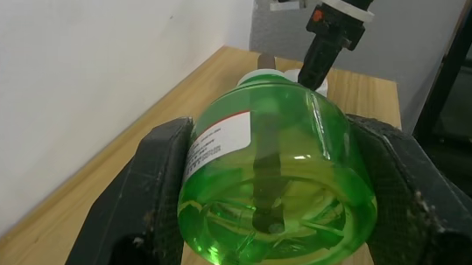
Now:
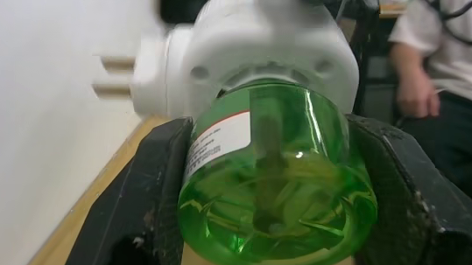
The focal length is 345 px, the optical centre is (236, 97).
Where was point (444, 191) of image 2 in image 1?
on the gripper
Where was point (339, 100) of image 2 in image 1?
moved
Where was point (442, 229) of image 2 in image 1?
on the gripper
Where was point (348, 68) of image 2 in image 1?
moved
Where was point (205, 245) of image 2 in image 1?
on the gripper
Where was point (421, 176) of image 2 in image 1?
on the gripper
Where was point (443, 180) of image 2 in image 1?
on the gripper
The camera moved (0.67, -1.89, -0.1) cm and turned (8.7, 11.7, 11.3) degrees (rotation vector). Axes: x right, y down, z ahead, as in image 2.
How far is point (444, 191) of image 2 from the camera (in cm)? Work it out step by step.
In image 1: it moves with the camera, so can't triangulate
Estimated depth: about 6.2 cm
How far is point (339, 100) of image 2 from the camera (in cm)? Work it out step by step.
In image 1: it moved, so can't triangulate
Estimated depth: about 10.6 cm
